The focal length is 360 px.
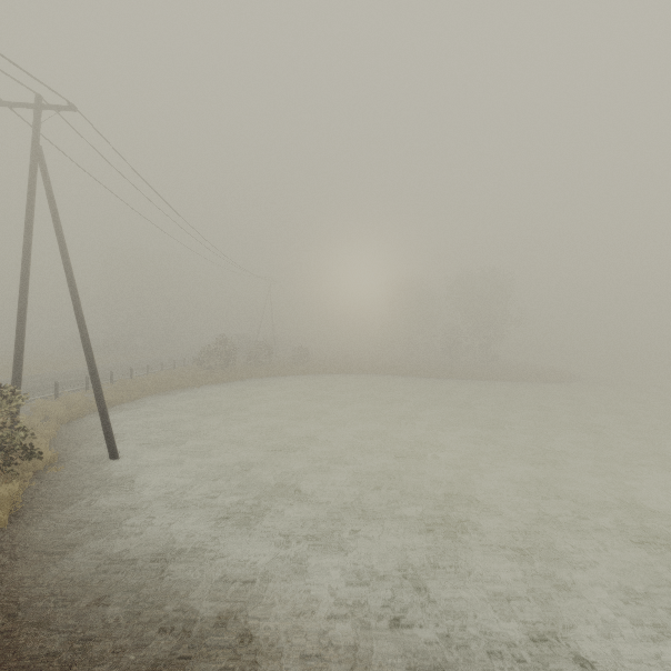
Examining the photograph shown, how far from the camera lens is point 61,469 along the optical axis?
11.5m

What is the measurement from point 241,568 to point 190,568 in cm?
100

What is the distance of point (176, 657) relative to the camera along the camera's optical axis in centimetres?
512

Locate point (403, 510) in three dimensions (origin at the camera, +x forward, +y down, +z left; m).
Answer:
(9.92, 4.96, -1.93)

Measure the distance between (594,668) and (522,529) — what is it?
4.11 metres

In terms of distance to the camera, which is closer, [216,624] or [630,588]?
[216,624]

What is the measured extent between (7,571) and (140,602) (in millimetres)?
2872

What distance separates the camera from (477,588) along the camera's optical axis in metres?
6.89

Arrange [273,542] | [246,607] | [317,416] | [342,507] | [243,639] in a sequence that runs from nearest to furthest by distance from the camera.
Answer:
[243,639] < [246,607] < [273,542] < [342,507] < [317,416]

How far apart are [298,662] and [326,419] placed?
48.5 feet

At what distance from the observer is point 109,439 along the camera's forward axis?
489 inches

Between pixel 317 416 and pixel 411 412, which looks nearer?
pixel 317 416

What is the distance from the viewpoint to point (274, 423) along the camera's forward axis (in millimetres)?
18503

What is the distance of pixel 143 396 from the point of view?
923 inches

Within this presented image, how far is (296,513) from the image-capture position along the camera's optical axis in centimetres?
944

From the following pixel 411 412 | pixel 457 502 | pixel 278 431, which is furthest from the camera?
pixel 411 412

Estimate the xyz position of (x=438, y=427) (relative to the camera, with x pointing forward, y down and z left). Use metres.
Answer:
(19.23, 5.08, -5.61)

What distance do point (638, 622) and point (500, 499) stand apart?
4.76 metres

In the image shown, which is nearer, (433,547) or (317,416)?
(433,547)
